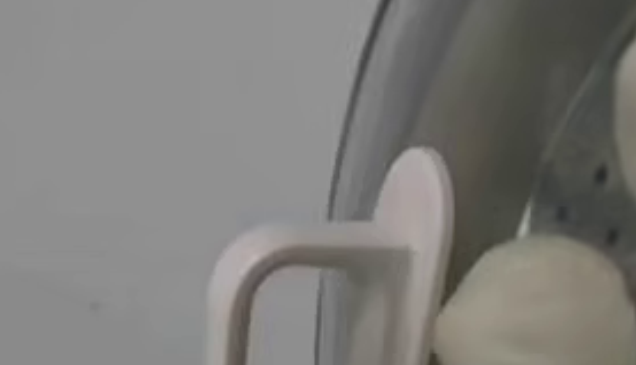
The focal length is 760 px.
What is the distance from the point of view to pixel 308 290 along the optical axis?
20.43 inches

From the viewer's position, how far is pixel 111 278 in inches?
19.16

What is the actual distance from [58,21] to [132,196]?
4.63 inches

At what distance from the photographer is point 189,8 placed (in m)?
0.48

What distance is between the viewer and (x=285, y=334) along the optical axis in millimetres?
520

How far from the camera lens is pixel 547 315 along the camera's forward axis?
10.63 inches

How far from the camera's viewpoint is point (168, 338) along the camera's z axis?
0.50 metres

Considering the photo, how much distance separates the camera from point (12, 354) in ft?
1.56

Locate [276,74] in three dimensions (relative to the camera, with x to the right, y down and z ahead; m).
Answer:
(-0.029, -0.068, 0.497)

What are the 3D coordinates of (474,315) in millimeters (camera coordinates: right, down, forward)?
(53, 47, 273)

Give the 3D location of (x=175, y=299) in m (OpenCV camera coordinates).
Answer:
(-0.096, 0.079, 0.499)

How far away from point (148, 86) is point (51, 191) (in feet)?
0.30

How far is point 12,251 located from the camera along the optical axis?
1.534 ft

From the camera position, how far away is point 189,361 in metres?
0.51
